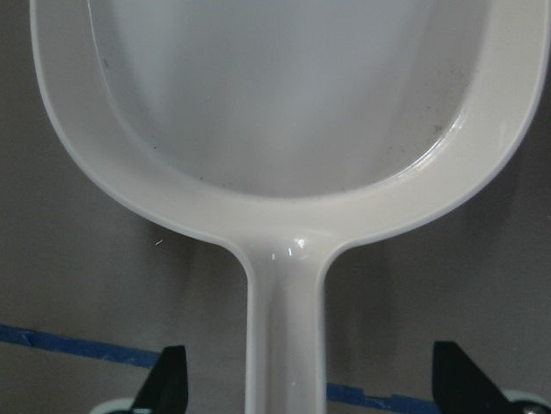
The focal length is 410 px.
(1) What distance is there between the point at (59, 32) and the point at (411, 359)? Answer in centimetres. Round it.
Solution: It's about 26 cm.
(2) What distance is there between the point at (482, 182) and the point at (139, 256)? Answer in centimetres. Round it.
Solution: It's about 18 cm.
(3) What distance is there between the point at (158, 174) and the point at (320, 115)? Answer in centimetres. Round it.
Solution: It's about 9 cm.
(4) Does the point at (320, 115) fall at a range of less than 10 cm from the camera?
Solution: No
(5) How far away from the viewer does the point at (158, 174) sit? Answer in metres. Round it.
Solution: That's 0.21 m.
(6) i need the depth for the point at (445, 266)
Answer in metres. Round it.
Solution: Roughly 0.22 m from the viewpoint.
